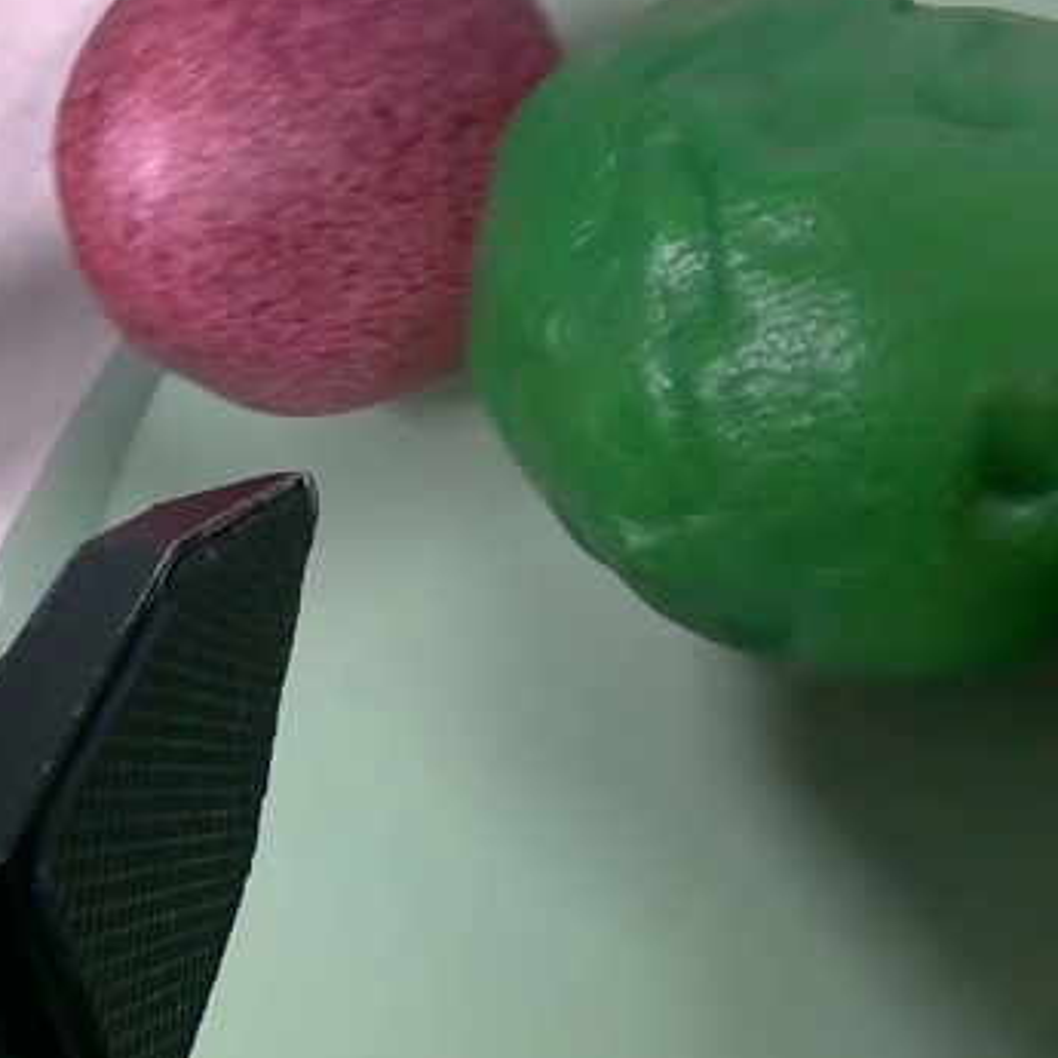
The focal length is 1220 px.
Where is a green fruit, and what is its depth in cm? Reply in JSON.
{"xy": [860, 311], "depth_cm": 7.5}
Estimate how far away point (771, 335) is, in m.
0.077
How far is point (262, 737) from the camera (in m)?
0.087
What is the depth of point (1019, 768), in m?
0.100
